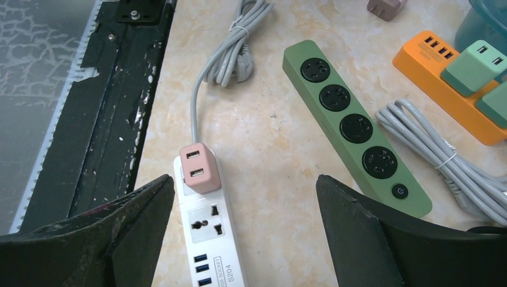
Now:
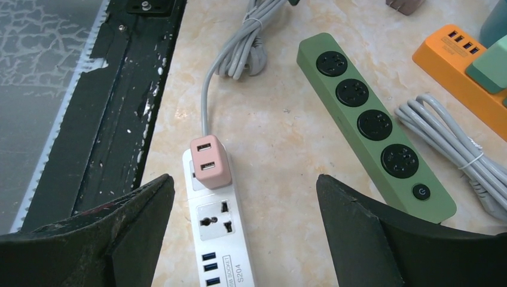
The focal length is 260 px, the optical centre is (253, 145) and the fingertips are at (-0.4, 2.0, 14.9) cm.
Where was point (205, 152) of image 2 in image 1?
[194, 159]
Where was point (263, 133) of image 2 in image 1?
[251, 138]
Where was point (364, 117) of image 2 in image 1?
[346, 121]
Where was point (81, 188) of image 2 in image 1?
[75, 196]
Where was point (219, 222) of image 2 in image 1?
[210, 225]
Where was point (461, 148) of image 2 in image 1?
[436, 149]
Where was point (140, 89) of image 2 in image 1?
[131, 97]
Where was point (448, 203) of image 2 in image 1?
[424, 201]
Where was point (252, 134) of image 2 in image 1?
[241, 139]
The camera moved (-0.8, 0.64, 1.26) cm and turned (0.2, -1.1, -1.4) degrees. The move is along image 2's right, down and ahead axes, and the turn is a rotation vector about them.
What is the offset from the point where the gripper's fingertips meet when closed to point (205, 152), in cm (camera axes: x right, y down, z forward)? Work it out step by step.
Match in image 1: (194, 159)
Lens distortion: small
Without the rotation = (194, 159) rotated by (-0.2, 1.1, 1.4) degrees = (199, 158)
Shift in x = 199 - 205 = -6 px, too small to triangulate
Depth: about 22.8 cm
Right of the camera = (x - centre x) * depth / focal length = (205 - 253) * 22.8 / 260 = -4.2 cm
Down from the camera = (y - centre y) * depth / focal length = (152 - 145) * 22.8 / 260 = 0.6 cm
From the fingertips = (right, down, depth) - fingertips = (-4.2, 0.6, 22.8) - (-0.4, 2.0, 14.9) = (-3.8, -1.4, 7.9) cm
Is that point where the fingertips would close? no
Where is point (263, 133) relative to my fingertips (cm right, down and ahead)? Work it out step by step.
Match in image 1: (251, 138)
Lens distortion: small
Without the rotation = (251, 138) rotated by (-0.2, 1.1, 1.4) degrees = (256, 139)
Shift in x = 256 - 263 = -7 px, too small to triangulate
Depth: about 31.3 cm
Right of the camera = (x - centre x) * depth / focal length = (263 - 253) * 31.3 / 260 = 1.2 cm
Down from the camera = (y - centre y) * depth / focal length = (133 - 145) * 31.3 / 260 = -1.4 cm
From the fingertips = (right, down, depth) - fingertips = (1.2, -1.4, 31.3) - (-0.4, 2.0, 14.9) = (1.6, -3.4, 16.4) cm
Is that point where the fingertips would close? no
